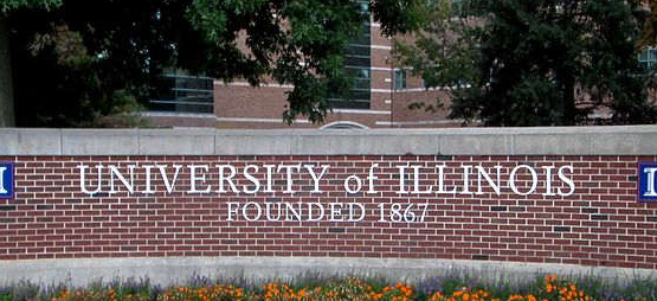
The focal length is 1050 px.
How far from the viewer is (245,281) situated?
38.8 feet

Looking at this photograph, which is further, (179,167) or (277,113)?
(277,113)

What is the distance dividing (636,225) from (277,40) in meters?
8.57

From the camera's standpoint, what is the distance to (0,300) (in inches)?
435

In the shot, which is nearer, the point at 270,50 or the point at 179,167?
the point at 179,167

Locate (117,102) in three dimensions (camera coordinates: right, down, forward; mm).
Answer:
(-5802, -1318, 29129)

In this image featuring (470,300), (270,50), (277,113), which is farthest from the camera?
(277,113)

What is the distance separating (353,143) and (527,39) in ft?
59.9

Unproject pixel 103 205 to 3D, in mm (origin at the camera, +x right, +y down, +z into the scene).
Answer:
(-2574, 631, 12081)

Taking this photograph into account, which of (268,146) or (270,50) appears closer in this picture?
(268,146)

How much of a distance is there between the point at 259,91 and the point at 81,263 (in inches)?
1787

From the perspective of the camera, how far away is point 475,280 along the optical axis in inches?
447

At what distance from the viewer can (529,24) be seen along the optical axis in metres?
29.1

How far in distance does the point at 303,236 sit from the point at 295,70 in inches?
214

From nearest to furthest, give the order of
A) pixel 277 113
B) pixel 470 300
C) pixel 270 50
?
pixel 470 300 → pixel 270 50 → pixel 277 113

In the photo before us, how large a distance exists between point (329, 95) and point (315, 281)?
273 inches

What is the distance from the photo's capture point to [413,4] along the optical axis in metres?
18.2

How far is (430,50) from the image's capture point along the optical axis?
38.4 m

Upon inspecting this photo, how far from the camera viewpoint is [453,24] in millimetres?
38947

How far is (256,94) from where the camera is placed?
57.0 meters

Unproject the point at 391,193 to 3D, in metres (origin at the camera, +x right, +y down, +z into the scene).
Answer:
(0.71, 0.49, 11.96)

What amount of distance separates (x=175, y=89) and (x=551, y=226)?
44153mm

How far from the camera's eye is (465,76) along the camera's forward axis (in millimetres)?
37111
